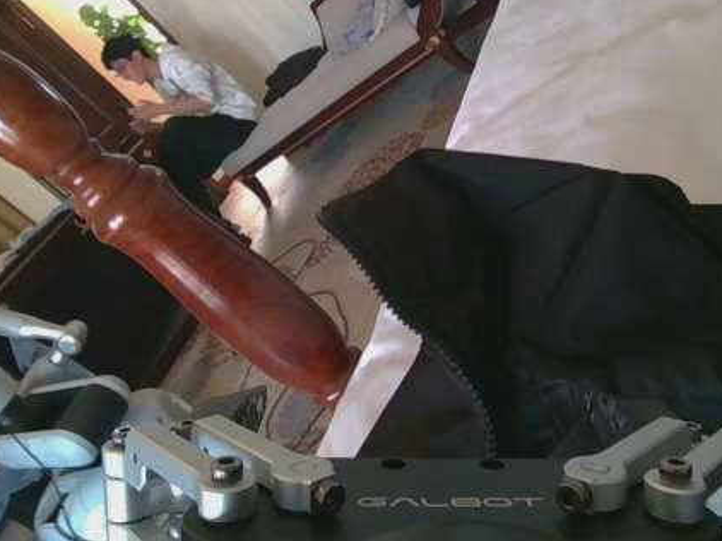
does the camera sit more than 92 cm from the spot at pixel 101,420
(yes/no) Yes.
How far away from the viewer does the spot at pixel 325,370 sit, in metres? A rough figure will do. 0.74 m.
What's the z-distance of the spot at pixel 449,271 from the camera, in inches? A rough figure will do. 12 in.
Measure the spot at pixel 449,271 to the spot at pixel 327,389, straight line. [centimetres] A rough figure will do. 48 cm.
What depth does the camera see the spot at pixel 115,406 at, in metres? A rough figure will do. 2.09 m.
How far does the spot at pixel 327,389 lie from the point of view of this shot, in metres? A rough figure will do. 0.76 m.
